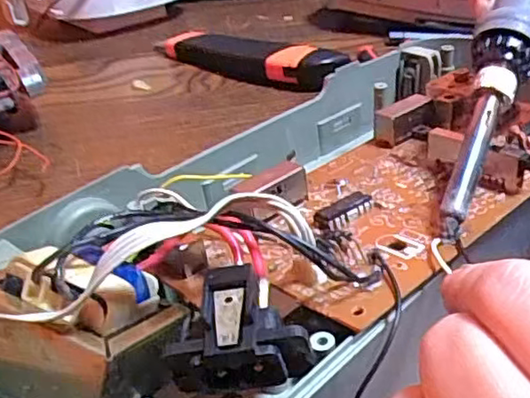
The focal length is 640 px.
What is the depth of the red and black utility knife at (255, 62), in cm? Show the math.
Edges: (160, 47), (335, 71)
Actual size across the view: about 12.5 cm
Size in pixels = sqrt((335 - 160)^2 + (71 - 47)^2) = 177 px
Distance = focal length * actual size / size in pixels = 640 * 12.5 / 177 = 45.2 cm
